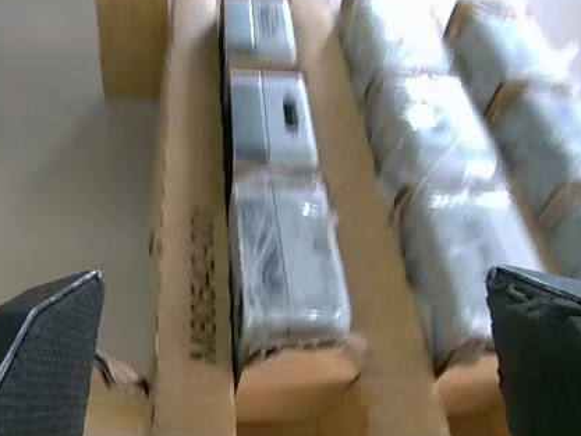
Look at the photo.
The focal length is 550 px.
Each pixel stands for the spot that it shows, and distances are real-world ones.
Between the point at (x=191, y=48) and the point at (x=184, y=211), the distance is 3 in.
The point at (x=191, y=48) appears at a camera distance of 7 in.
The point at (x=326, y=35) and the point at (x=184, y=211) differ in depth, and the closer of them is the point at (x=184, y=211).
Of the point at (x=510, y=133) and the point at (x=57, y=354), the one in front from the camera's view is the point at (x=57, y=354).
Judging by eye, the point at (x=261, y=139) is 6 in from the camera.
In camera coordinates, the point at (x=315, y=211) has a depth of 5 in.
